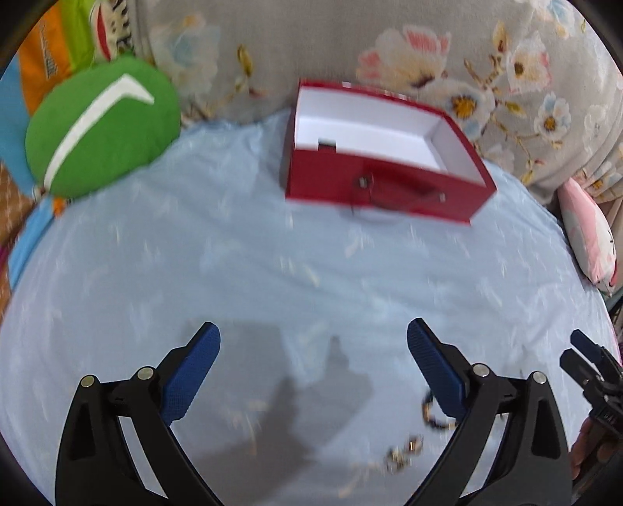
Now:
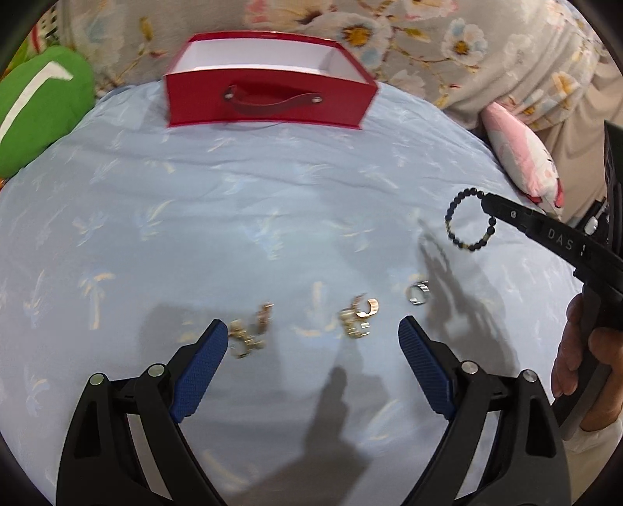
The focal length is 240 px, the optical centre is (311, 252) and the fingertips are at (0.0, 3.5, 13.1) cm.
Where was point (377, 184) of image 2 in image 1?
[489, 302]
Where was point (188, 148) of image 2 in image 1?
[320, 242]
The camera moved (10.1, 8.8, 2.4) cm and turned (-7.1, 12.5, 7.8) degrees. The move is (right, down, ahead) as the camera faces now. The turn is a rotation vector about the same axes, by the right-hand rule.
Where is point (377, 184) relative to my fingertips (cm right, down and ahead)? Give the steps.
Same point in image 1: (489, 302)
Lens distortion: too large to triangulate
Depth ≈ 28.0 cm
Right of the camera ≈ 8.1 cm
Down from the camera ≈ -8.4 cm
Offset = (right, down, depth) - fingertips = (8.1, -8.4, 28.0) - (0.0, 3.5, 13.1) = (8.1, -11.9, 14.9) cm
Between the fingers? no
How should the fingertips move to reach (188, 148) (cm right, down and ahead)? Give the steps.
Same point in image 1: (320, 242)
Lens distortion: too large to triangulate
Depth ≈ 25.2 cm
Right of the camera ≈ -15.4 cm
Down from the camera ≈ -13.1 cm
Offset = (right, down, depth) - fingertips = (-15.4, -13.1, 25.2) - (0.0, 3.5, 13.1) = (-15.4, -16.6, 12.1) cm
Between the fingers? no
